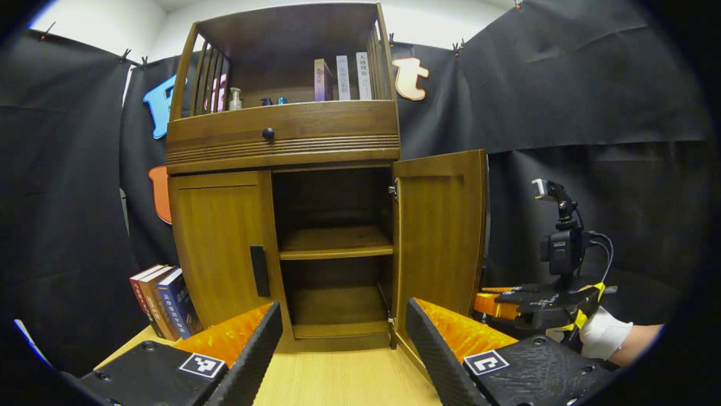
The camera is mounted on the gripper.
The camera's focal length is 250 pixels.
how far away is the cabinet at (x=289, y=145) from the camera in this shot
approximately 50.6 centimeters
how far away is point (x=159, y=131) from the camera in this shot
approximately 84.8 centimeters
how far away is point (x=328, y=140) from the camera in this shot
approximately 51.4 centimeters
